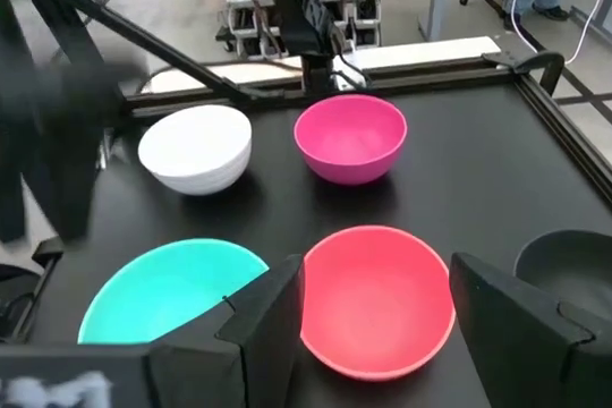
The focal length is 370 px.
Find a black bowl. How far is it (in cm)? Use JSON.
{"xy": [583, 265], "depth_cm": 36.6}
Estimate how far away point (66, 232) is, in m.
0.20
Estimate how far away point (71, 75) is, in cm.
15.5
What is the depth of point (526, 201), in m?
0.48
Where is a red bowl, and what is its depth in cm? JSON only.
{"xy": [379, 317], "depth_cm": 36.5}
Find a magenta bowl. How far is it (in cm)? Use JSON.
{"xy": [351, 129], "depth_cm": 54.3}
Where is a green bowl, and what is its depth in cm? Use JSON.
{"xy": [172, 283], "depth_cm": 33.9}
